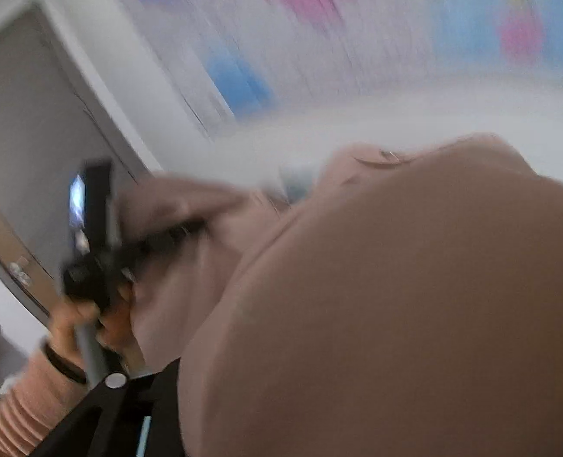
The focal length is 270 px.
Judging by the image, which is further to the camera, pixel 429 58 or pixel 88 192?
pixel 88 192

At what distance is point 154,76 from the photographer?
45.4 cm

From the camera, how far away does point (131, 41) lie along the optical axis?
39.7 cm

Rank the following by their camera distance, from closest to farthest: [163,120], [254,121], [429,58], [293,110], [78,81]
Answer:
[429,58]
[293,110]
[254,121]
[163,120]
[78,81]

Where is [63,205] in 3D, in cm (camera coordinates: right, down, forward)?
(-94.0, -11.9, 87.7)

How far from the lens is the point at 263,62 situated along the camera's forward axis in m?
0.242

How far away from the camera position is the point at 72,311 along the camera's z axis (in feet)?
0.640

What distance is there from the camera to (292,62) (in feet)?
0.719

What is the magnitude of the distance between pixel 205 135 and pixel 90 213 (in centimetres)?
34.2

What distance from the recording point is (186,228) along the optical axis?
25.4 centimetres

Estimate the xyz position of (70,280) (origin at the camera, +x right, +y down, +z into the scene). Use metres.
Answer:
(-0.186, 0.043, 0.179)

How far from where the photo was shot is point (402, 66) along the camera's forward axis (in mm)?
150

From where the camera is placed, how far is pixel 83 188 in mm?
191

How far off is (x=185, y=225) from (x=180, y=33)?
28.4 cm

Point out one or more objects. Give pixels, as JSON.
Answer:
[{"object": "ribbed pink sleeve", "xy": [4, 418]}, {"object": "grey door", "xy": [25, 137]}]

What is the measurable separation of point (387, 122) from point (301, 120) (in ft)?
0.345

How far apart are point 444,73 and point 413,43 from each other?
2.8 centimetres

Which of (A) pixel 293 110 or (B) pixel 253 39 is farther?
(A) pixel 293 110
